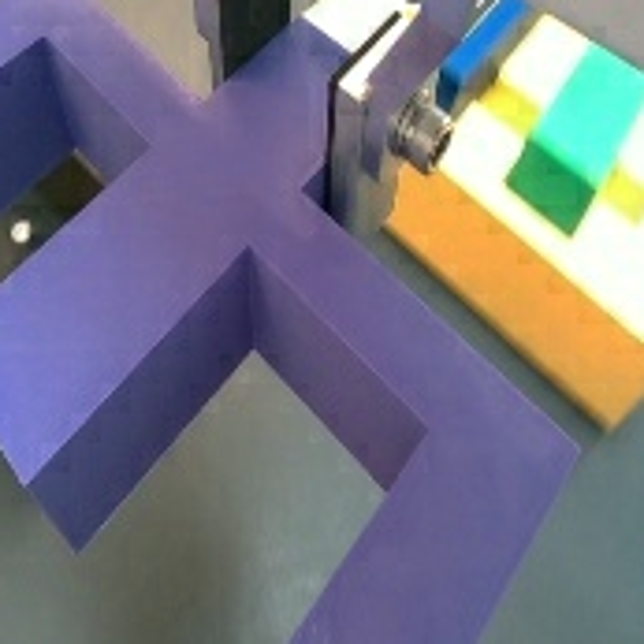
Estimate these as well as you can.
The extra depth of the surface at (586,508) over the surface at (217,247) is 17.4 centimetres.
The surface at (429,470) sits 10.4 centimetres from the camera.
Of the surface at (396,489) and the surface at (333,16), the camera is farther from the surface at (333,16).
